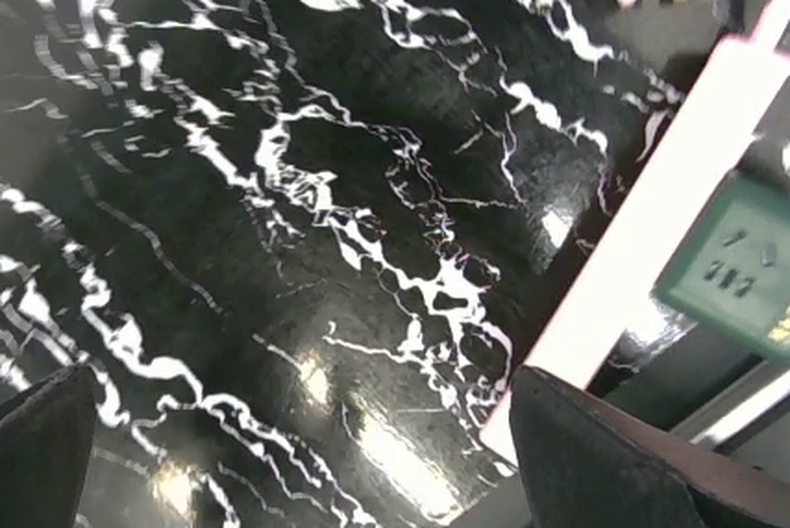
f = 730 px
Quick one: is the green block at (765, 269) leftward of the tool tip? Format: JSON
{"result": false}
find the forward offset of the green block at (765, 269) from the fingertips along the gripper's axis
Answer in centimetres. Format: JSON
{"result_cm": 10.1}
